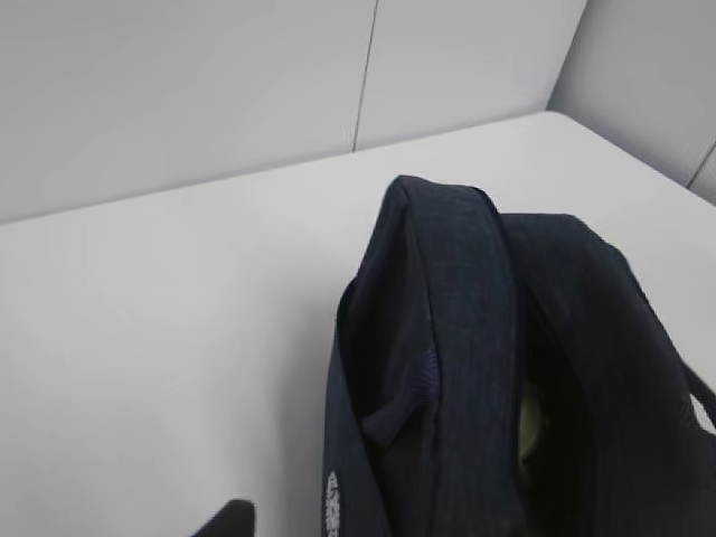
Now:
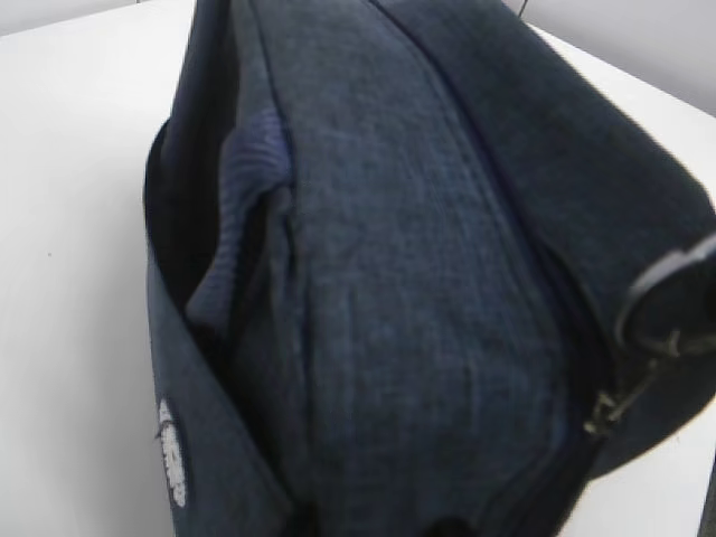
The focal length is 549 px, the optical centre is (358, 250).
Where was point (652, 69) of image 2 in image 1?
out of view
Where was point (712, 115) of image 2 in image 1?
out of view
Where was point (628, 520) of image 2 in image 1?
out of view
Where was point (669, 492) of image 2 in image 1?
out of view
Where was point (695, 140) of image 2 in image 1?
out of view
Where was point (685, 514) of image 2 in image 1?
out of view
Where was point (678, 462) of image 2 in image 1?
out of view
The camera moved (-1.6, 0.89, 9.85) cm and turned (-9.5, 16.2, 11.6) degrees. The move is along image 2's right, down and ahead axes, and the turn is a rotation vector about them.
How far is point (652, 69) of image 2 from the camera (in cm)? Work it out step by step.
Match in image 1: out of view, so can't triangulate
Depth ≈ 66.3 cm
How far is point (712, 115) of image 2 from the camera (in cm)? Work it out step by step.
Match in image 1: out of view, so can't triangulate
Depth ≈ 64.8 cm
